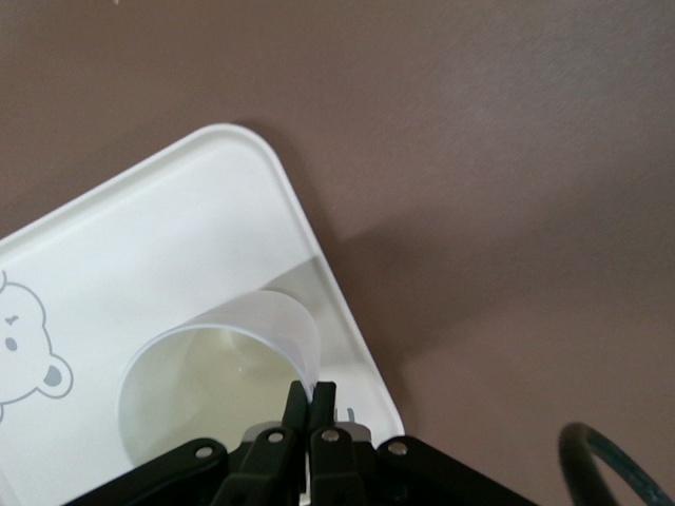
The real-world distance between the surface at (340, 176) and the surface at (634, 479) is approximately 23.0 cm.
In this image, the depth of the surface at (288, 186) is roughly 21.6 cm.
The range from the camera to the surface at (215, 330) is 22.1 cm.
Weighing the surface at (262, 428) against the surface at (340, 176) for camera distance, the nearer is the surface at (262, 428).
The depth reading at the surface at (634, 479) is 22.1 cm.
